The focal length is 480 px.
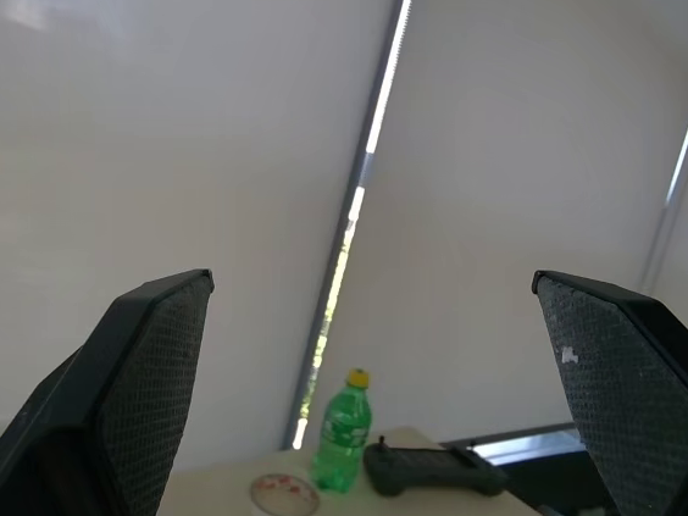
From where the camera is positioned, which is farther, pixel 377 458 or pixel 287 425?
pixel 287 425

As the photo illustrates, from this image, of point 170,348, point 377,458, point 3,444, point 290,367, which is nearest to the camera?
point 3,444

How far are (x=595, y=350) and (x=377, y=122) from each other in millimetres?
871

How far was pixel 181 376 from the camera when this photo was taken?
0.283 feet

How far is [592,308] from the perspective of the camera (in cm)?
8.4

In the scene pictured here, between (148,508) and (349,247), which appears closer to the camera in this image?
(148,508)

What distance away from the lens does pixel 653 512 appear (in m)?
0.07

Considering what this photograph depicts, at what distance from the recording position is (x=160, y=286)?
3.46 inches

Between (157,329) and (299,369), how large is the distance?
91.3 cm

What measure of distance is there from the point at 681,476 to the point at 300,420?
0.97m

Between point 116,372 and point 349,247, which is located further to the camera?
point 349,247

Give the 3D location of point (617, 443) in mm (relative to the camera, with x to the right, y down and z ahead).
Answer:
(44, 30, 78)

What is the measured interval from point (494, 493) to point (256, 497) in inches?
15.27

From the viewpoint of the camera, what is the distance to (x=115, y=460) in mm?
62

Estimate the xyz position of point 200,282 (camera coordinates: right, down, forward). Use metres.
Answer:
(-0.030, 0.005, 0.099)

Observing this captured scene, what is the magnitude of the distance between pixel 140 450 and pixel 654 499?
0.243 ft

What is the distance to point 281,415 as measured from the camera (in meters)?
0.96

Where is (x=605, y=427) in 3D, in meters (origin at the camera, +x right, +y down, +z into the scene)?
(0.043, 0.028, 0.081)

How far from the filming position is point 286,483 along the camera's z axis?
0.60 m

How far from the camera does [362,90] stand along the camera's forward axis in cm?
87.5

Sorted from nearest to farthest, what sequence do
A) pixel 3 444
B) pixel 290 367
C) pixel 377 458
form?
pixel 3 444
pixel 377 458
pixel 290 367

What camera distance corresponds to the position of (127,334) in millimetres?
69
